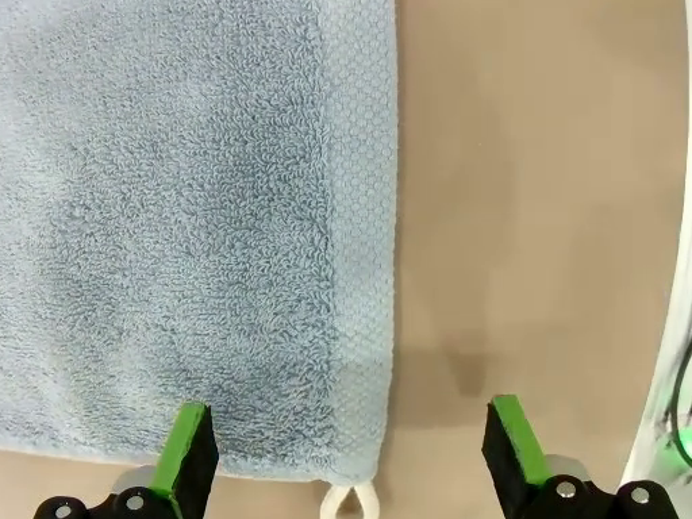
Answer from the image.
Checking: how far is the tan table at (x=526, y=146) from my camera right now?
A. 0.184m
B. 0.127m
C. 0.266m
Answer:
B
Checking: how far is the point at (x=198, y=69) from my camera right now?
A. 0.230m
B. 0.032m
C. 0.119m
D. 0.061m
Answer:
C
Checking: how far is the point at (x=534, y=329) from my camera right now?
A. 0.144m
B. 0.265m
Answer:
A
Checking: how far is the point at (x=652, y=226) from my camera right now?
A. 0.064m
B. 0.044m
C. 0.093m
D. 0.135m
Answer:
D
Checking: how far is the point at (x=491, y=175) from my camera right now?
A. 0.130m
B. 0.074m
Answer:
A
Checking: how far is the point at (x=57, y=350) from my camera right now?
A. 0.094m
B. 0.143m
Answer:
B
